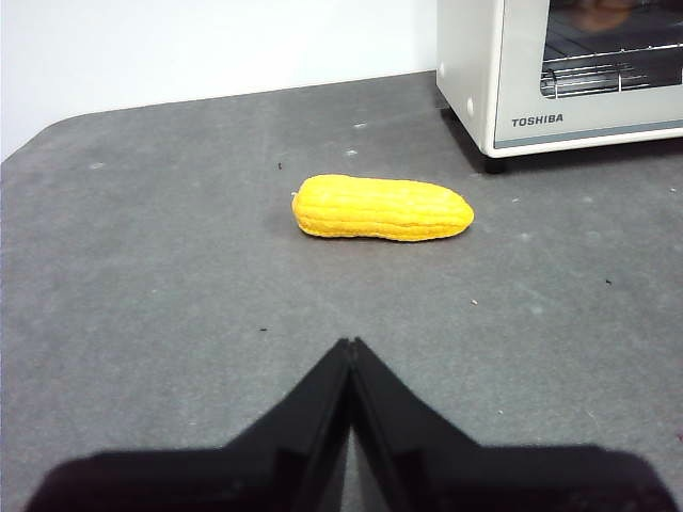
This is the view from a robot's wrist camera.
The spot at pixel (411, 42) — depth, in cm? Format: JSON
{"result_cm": 71.7}
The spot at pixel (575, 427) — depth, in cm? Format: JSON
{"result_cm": 22.9}
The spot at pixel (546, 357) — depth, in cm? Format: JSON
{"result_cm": 26.3}
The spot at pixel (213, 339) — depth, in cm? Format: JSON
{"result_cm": 30.2}
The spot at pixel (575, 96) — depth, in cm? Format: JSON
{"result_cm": 38.4}
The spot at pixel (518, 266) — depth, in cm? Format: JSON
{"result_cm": 33.0}
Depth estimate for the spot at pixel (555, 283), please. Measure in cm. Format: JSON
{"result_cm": 31.2}
